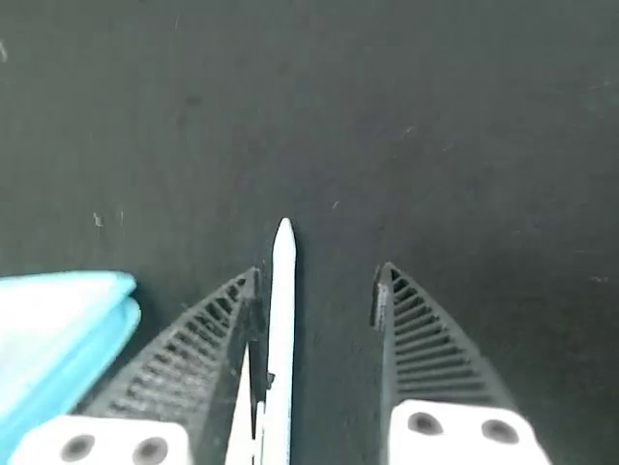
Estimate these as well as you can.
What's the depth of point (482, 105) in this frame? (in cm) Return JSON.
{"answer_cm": 24.4}
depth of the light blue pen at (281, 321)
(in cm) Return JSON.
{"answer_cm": 20.5}
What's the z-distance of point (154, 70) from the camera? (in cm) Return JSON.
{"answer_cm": 30.7}
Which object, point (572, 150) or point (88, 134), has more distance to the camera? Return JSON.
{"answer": "point (88, 134)"}
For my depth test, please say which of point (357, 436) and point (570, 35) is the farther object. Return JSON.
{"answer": "point (570, 35)"}
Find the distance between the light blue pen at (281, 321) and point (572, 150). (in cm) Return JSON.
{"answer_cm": 16.9}
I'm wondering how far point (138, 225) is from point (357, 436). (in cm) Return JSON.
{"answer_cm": 16.5}
